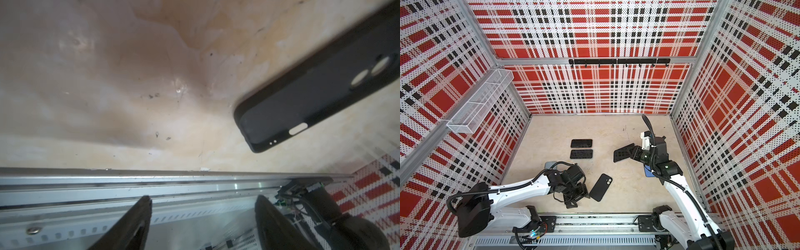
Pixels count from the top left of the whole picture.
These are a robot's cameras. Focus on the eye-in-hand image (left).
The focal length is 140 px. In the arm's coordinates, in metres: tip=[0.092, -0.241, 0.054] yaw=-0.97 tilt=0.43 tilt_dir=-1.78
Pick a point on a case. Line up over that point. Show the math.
Case: at (313, 90)
Spot straight below the gripper: (185, 147)
Offset right in the picture ≈ 0.113 m
Offset up in the picture ≈ 0.037 m
Picture right, in the arm's axes = (cos(yaw), sin(yaw)) = (cos(-0.97), sin(-0.97)) = (0.565, -0.825)
Picture up, in the arm's axes = (-sin(yaw), cos(yaw)) = (0.825, 0.565)
Move = offset right × picture right + offset up × picture up = 0.113 × (0.565, -0.825) + 0.037 × (0.825, 0.565) = (0.094, -0.072) m
Goal = tip + move = (0.092, -0.241) + (0.094, -0.072) = (0.186, -0.313) m
Length of the move = √(0.094² + (-0.072)²) = 0.118 m
Lined up before the move (within 0.02 m)? 0.118 ≥ 0.02, so no
